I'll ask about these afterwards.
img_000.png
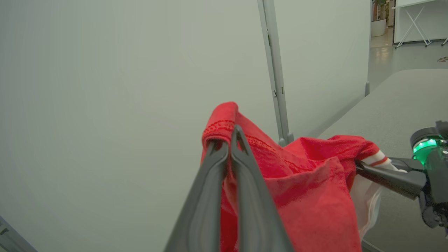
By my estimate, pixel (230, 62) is 63.5 cm from the camera.
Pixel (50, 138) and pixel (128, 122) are 17.6 cm apart.
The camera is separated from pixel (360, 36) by 108.0 cm.
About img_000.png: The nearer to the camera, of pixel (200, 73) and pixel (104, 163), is pixel (104, 163).
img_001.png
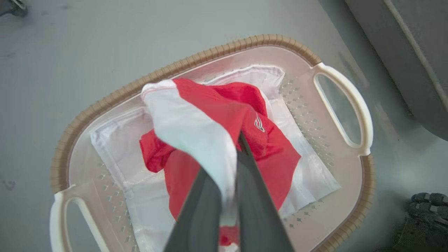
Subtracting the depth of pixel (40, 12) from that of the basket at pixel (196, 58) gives -11.5 cm.
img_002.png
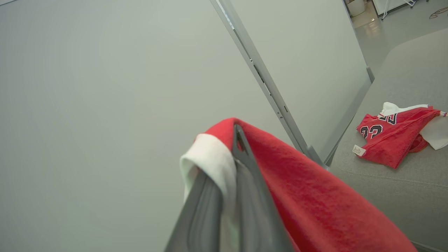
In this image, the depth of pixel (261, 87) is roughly 75.7 cm.
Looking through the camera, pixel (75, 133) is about 41.0 cm away.
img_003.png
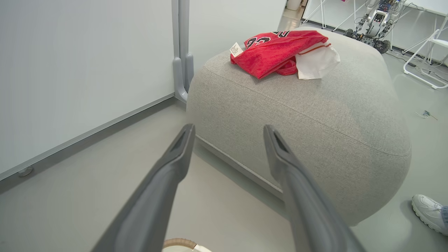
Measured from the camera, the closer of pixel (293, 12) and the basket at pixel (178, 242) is the basket at pixel (178, 242).
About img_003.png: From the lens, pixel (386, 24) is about 235.9 cm away.
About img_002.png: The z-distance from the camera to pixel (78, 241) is 40.8 cm.
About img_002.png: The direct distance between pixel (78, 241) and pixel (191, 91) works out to 51.4 cm.
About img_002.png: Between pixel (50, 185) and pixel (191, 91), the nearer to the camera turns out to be pixel (50, 185).
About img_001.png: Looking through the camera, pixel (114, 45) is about 30.8 cm away.
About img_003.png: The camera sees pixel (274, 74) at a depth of 41.6 cm.
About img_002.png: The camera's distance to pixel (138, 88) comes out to 49.0 cm.
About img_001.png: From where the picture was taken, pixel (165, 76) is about 17.3 cm away.
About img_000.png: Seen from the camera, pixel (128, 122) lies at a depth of 48.5 cm.
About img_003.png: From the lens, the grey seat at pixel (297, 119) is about 35.5 cm away.
